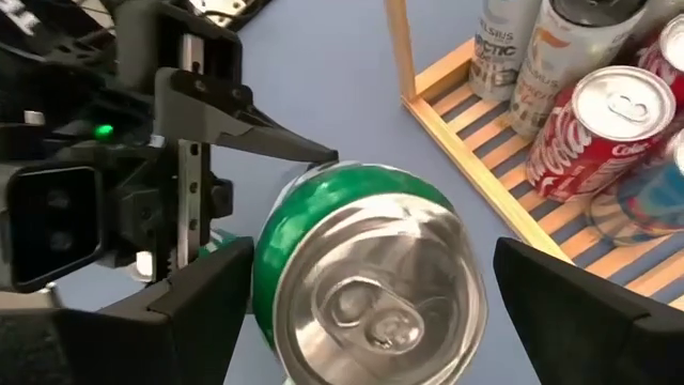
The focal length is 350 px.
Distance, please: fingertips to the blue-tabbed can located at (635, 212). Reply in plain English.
approx 0.243 meters

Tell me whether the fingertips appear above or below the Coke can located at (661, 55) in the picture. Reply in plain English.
The fingertips appear below the Coke can located at (661, 55) in the picture.

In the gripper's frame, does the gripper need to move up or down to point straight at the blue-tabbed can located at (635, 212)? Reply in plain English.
Go down.

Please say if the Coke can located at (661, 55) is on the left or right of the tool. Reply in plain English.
That's right.

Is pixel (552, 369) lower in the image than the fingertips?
Yes.

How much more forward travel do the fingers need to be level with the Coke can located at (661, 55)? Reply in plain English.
Still 0.145 meters.

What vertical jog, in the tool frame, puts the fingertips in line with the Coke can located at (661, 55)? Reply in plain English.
Just 0.062 meters up.

